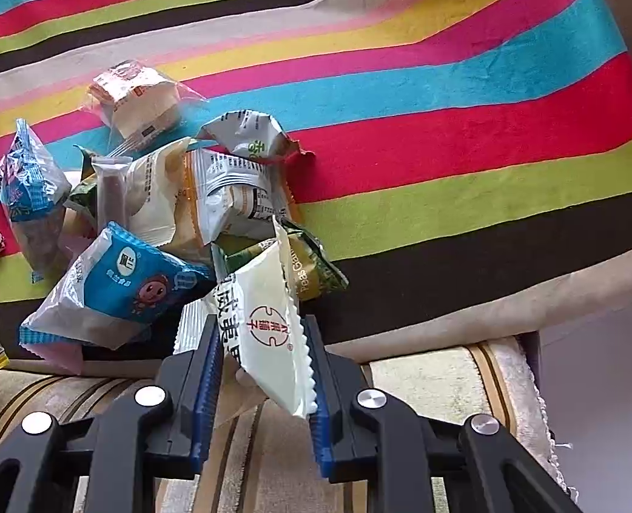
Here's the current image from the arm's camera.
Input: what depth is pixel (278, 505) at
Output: Pixel (278, 505) is at a depth of 109 millimeters.
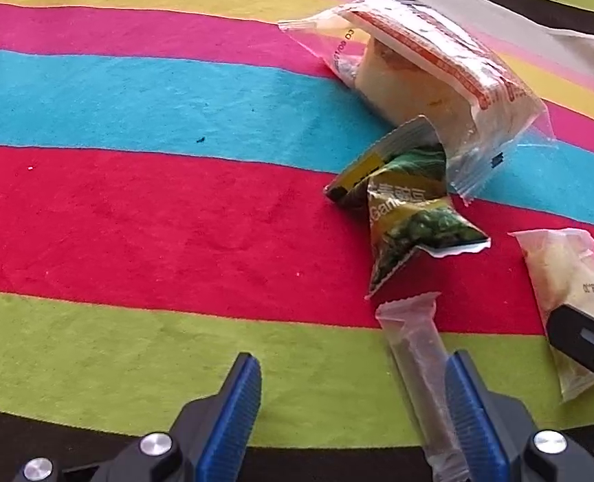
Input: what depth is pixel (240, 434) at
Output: Pixel (240, 434) is at a depth of 97 millimeters.
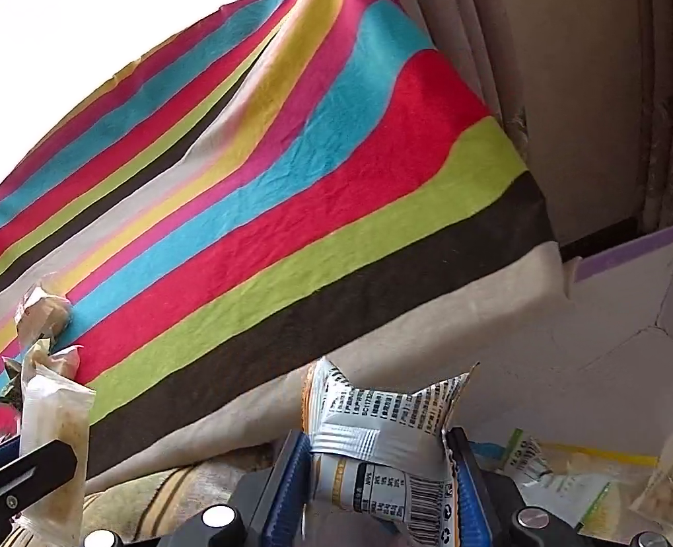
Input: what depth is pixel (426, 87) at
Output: Pixel (426, 87) is at a depth of 240 millimeters.
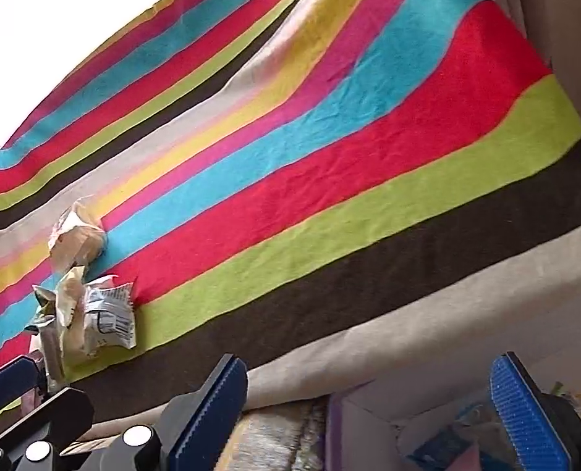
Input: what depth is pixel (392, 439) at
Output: Pixel (392, 439) is at a depth of 241 millimeters.
